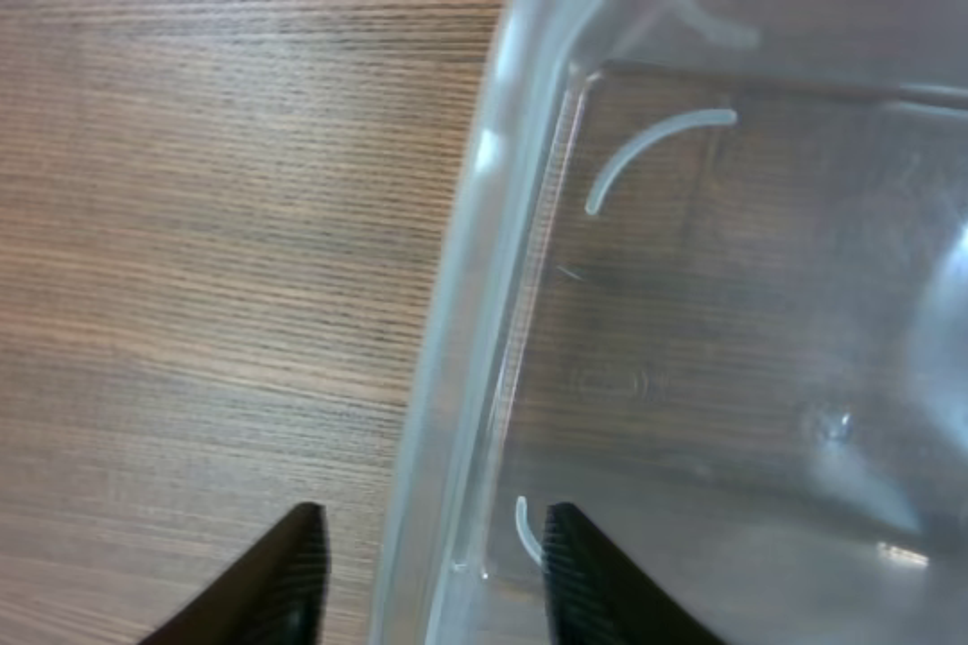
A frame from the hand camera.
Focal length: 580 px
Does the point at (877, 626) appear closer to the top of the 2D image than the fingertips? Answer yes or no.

no

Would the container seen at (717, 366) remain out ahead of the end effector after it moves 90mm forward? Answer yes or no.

no

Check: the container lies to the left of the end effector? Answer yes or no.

no

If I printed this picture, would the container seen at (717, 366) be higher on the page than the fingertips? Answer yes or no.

yes

